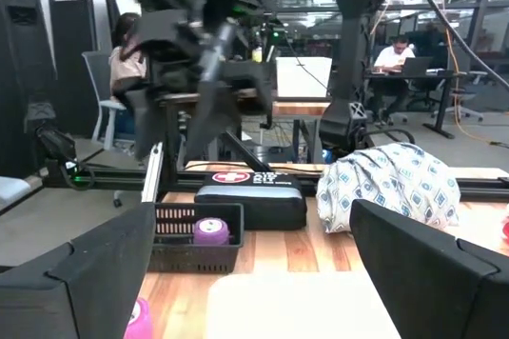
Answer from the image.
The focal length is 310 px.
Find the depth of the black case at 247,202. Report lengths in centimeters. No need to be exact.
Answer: about 48 cm
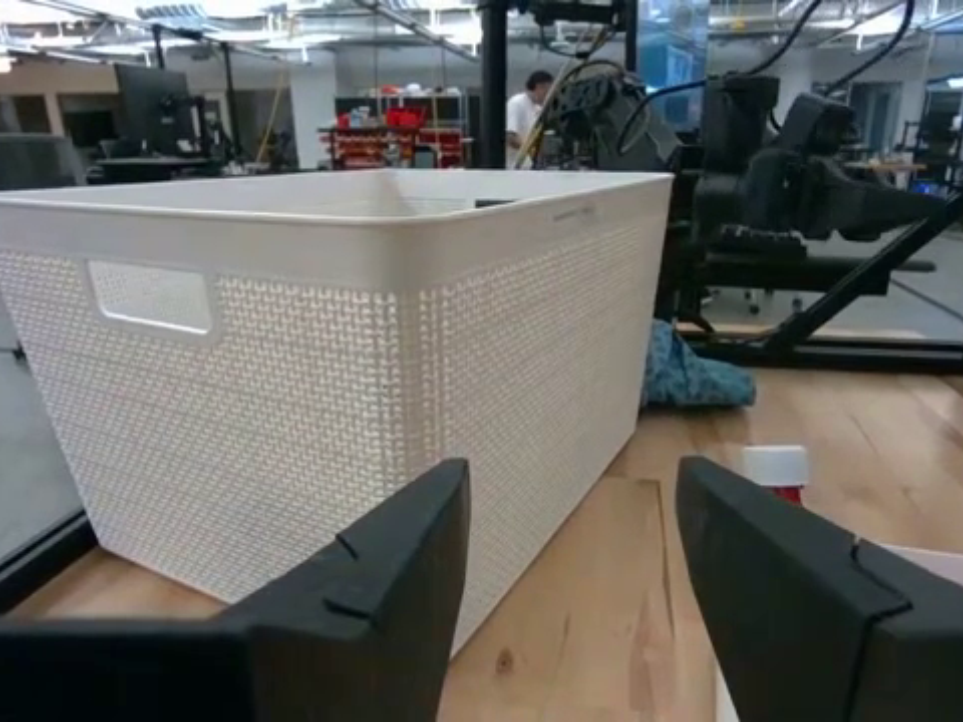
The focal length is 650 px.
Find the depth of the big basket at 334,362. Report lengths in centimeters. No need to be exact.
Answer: about 25 cm
